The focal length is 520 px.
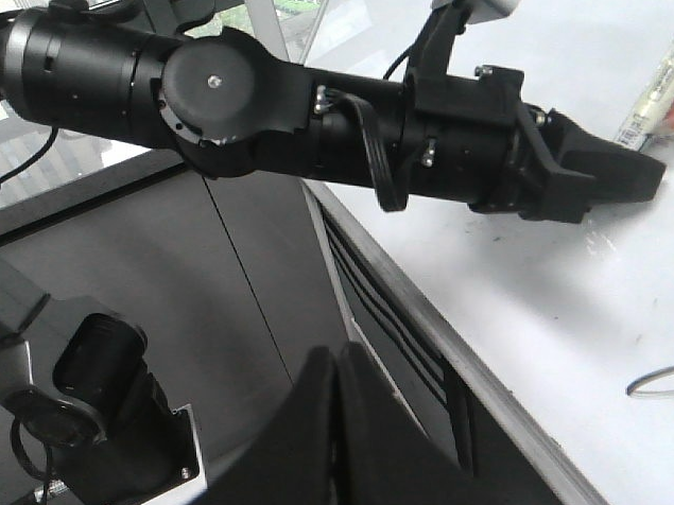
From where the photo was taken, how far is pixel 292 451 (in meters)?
0.074

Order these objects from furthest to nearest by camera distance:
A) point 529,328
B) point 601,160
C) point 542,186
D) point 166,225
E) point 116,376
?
point 166,225 > point 116,376 > point 529,328 > point 601,160 > point 542,186

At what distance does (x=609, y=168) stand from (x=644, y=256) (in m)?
0.058

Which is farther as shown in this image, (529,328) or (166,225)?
(166,225)

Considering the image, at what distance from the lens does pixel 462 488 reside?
64mm

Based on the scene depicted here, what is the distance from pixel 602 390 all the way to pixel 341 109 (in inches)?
8.15

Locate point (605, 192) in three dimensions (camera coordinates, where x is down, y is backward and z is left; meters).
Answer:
(-0.031, -0.266, -0.138)

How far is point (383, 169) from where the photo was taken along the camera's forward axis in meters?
0.220

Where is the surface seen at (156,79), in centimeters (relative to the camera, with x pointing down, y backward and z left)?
(-7.6, -22.7, 7.9)

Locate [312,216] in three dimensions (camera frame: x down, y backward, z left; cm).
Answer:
(-6.2, -89.9, 4.2)

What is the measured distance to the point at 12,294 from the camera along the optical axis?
1.159 ft

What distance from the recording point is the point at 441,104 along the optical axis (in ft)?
0.766

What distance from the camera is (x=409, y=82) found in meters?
0.243

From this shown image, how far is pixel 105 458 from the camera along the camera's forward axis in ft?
1.301

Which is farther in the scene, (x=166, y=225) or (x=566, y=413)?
(x=166, y=225)

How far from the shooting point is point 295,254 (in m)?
1.028

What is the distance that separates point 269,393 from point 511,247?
958mm

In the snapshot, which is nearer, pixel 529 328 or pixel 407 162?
pixel 407 162

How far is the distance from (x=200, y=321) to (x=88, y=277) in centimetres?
22.7

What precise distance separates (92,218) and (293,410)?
32.45 inches

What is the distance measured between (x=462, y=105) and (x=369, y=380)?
175mm

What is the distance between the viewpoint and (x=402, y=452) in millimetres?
73

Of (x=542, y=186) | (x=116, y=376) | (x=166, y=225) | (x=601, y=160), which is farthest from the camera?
(x=166, y=225)
